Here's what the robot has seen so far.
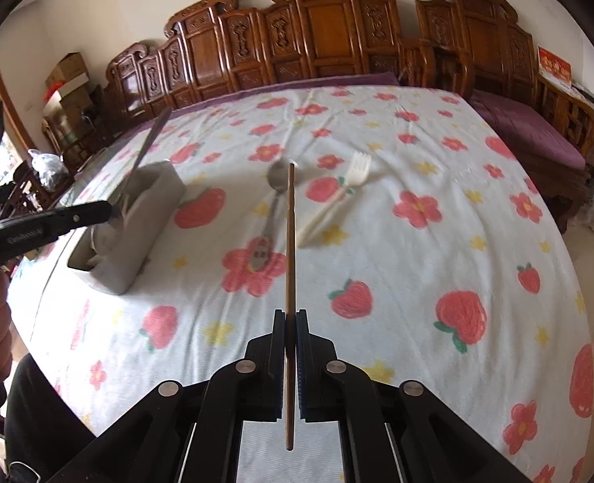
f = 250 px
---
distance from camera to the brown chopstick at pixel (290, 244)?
15.0 cm
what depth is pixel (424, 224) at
22.8 cm
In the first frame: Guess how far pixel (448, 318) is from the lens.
16.5 cm
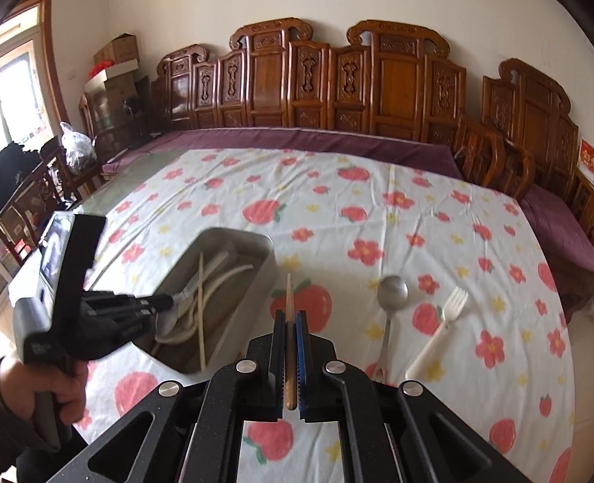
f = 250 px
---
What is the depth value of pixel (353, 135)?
109.4 cm
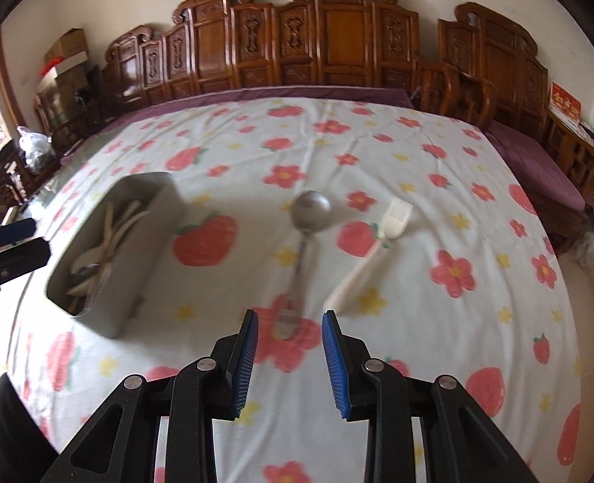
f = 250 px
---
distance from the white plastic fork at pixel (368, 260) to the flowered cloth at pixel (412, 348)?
9.2 cm
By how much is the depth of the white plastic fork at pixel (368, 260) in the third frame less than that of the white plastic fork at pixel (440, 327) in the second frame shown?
3.5 cm
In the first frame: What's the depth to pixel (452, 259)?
19.7 cm
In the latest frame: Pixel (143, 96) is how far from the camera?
121.9 cm
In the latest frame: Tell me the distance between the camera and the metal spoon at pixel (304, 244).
25.2 cm
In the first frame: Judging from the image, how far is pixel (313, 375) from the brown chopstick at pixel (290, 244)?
8.8 cm
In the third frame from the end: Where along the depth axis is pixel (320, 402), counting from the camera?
6.2 cm
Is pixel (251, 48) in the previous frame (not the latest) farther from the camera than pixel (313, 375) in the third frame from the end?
yes
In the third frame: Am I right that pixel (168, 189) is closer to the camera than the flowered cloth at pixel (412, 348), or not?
no
